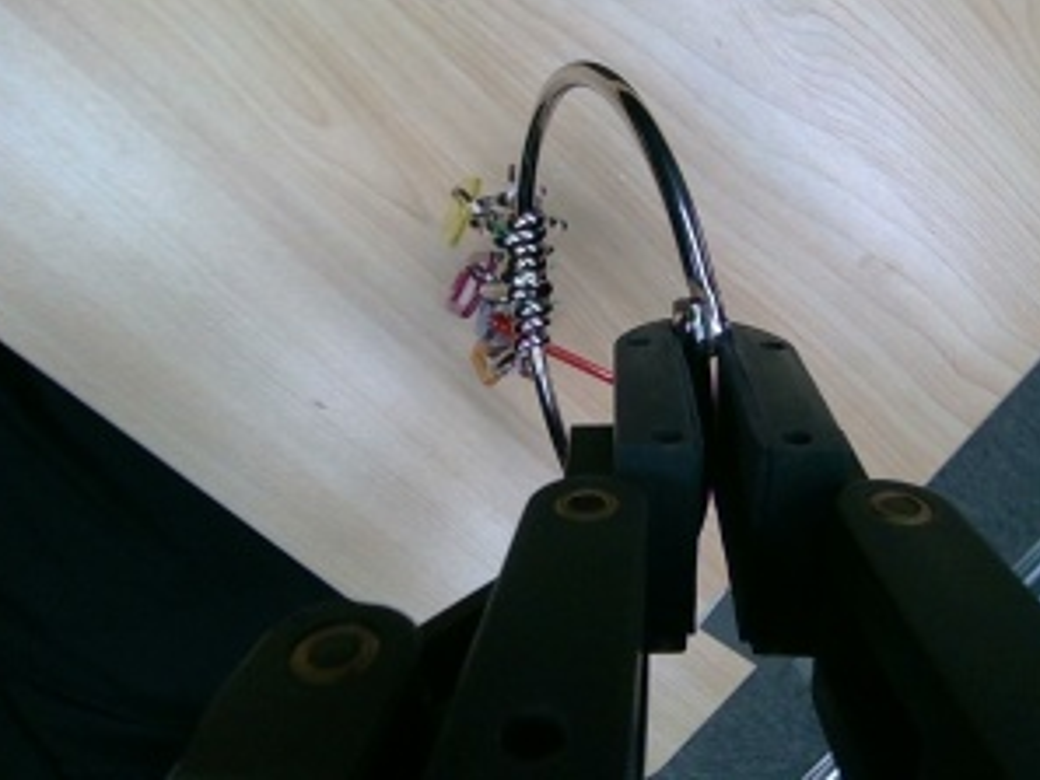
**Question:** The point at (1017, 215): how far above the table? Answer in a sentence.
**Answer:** It's 0.0 centimeters up.

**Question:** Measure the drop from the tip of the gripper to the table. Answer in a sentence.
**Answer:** The drop is 19.0 centimeters.

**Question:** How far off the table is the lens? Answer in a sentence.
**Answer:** It's 29.7 centimeters up.

